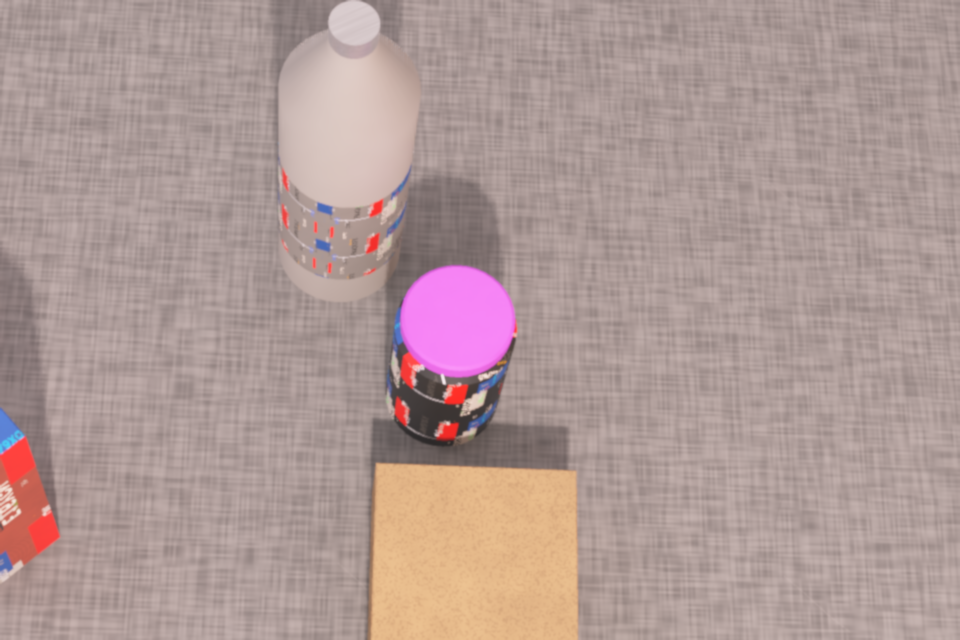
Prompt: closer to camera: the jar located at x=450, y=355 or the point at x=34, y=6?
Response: jar located at x=450, y=355

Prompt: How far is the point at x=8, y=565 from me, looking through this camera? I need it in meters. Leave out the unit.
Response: 1.33

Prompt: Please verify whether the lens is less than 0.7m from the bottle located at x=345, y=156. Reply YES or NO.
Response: NO

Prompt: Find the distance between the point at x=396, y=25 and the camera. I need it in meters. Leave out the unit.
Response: 1.54

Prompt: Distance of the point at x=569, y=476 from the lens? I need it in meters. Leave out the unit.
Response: 1.34

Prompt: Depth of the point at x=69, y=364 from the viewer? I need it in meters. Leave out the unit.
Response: 1.41

